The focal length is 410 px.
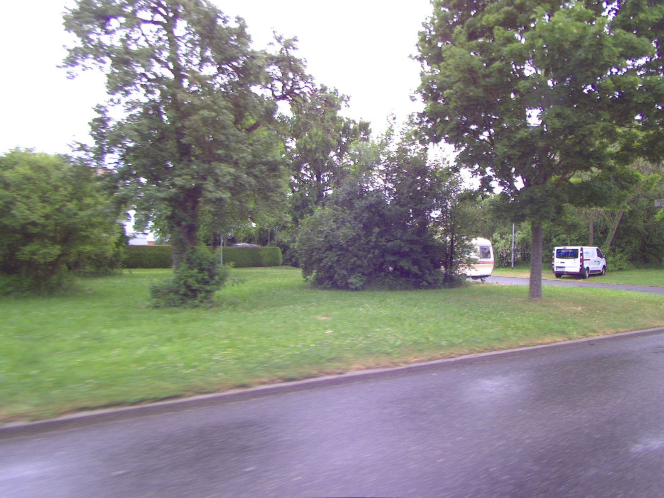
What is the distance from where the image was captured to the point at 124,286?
16857 mm

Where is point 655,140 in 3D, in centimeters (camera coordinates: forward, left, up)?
(894, -745, 240)

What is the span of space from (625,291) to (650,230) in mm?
22554

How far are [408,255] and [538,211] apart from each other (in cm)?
582

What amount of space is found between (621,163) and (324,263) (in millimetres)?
10473

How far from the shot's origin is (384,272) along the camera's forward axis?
50.8 ft

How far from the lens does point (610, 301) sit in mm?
10672

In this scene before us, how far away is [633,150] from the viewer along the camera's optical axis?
1005cm

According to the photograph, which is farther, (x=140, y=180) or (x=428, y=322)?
(x=140, y=180)

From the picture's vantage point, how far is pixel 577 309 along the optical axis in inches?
353

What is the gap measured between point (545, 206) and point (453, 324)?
488 cm

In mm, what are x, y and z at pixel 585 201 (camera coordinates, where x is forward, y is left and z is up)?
(11279, -7273, 1296)

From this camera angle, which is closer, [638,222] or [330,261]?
[330,261]

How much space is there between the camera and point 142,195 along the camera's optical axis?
1028 cm

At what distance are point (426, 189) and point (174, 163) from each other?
9.09 metres

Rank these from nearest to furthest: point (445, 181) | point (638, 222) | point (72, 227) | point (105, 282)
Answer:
point (72, 227) < point (445, 181) < point (105, 282) < point (638, 222)

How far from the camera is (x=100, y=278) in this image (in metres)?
19.9

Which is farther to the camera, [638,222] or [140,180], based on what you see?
[638,222]

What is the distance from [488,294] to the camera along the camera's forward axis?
1166 centimetres

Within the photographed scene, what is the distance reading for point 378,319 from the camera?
23.3 feet

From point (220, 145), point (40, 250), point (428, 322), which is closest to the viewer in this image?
point (428, 322)

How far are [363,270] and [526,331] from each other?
9.22 metres

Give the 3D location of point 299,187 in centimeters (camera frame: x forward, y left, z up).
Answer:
(3992, 307, 568)
